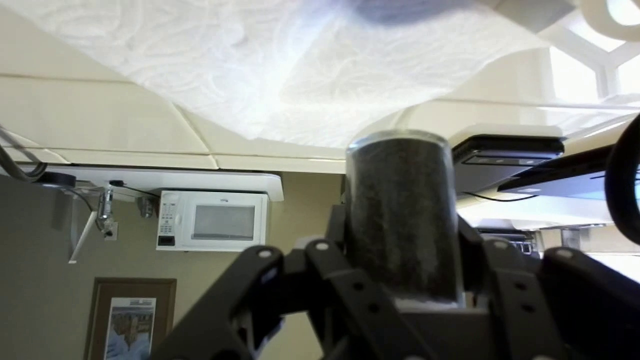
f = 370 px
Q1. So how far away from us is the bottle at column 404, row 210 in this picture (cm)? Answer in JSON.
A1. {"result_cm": 12.7}

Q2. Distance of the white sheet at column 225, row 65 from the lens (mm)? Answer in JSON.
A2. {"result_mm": 171}

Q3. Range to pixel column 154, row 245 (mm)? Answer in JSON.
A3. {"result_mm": 2011}

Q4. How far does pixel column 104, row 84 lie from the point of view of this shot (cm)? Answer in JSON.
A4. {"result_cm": 21.0}

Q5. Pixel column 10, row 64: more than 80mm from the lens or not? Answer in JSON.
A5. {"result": true}

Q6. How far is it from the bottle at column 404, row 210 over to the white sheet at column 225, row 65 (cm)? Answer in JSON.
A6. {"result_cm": 10.8}

